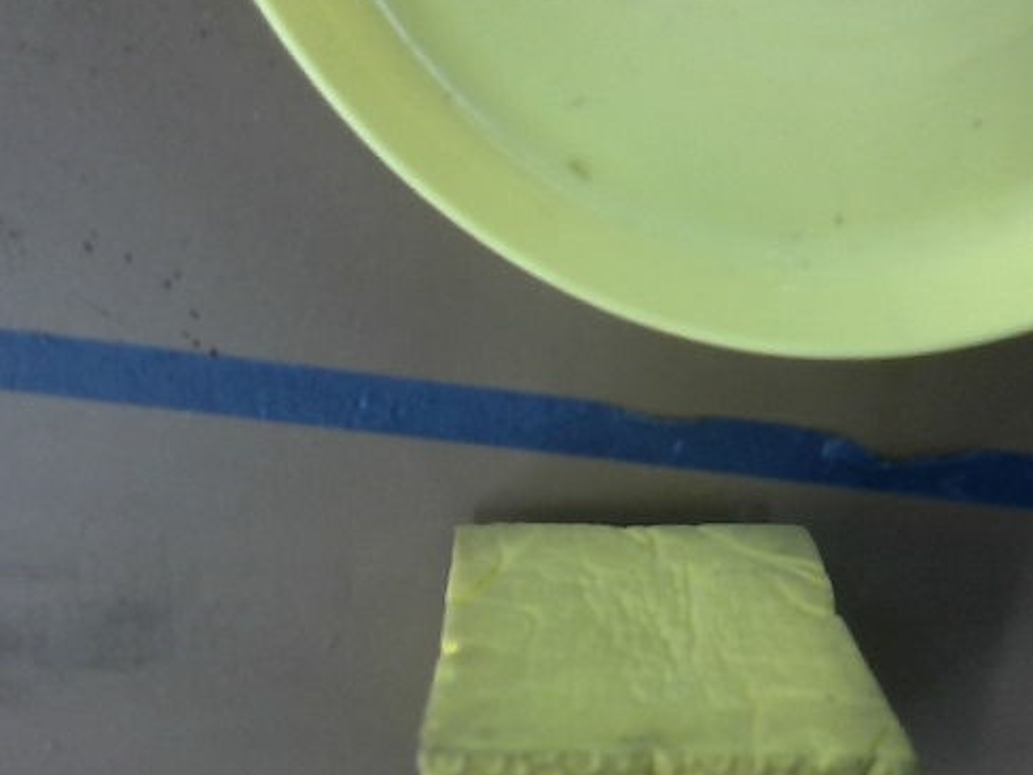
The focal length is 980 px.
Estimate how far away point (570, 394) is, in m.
0.16
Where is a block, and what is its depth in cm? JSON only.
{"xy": [655, 735], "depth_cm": 11.8}
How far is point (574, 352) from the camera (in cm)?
15.8
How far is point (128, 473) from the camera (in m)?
0.16
